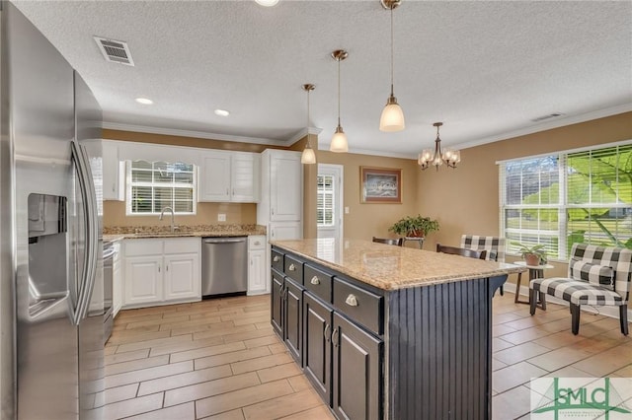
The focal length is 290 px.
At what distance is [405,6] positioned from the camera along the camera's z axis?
69.4 inches

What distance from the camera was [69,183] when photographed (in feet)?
3.65

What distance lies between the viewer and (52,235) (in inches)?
40.3

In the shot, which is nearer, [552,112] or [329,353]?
[329,353]

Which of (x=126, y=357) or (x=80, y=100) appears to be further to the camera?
(x=126, y=357)

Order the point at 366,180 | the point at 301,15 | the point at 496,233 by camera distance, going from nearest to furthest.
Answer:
the point at 301,15, the point at 496,233, the point at 366,180

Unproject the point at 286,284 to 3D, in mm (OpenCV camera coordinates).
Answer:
(-244, 625, 2473)

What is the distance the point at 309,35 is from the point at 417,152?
447 centimetres

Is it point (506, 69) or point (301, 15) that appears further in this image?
point (506, 69)

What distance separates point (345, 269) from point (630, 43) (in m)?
2.70

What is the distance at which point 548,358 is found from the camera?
8.09 feet

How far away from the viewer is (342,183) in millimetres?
5652

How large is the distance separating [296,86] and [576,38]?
7.19ft

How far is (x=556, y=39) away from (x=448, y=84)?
0.86 metres

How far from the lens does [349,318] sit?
1574mm

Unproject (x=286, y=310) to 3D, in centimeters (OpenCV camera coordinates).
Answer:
(-25, 85, 249)

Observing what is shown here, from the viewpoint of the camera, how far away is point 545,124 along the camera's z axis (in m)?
4.07

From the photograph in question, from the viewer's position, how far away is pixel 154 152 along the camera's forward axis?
4.10m

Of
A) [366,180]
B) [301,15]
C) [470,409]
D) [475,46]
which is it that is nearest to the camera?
[470,409]

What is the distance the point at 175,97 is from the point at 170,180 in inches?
64.9

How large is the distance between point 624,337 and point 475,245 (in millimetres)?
1822

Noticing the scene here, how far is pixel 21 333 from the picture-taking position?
32.4 inches

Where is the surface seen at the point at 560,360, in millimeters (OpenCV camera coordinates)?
(2013, 1240, 2430)
